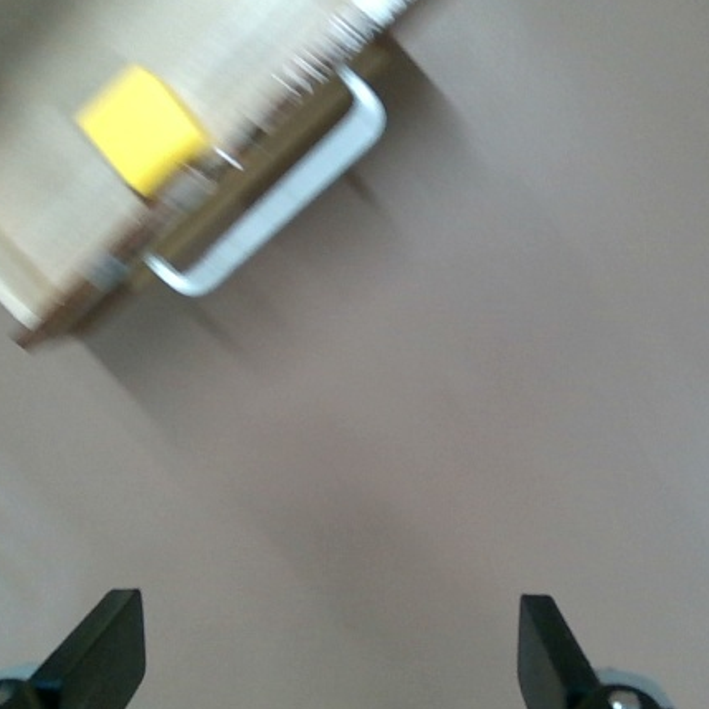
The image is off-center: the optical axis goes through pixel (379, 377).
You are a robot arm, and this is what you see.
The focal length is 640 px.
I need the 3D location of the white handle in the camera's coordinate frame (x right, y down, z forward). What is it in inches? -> [-0.4, -5.7, 14.5]
